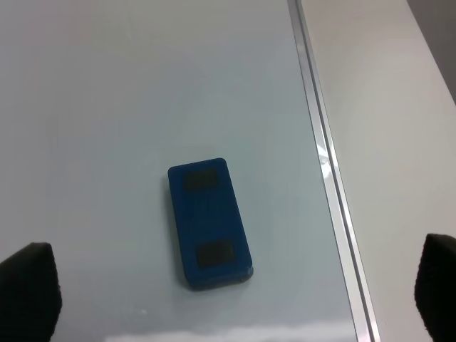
> Along the approach vector, what's the offset from the TCP to the eraser? Round it.
9 in.
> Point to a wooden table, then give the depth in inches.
The camera can't see the wooden table from here.
> Is a whiteboard visible? True or false?
True.
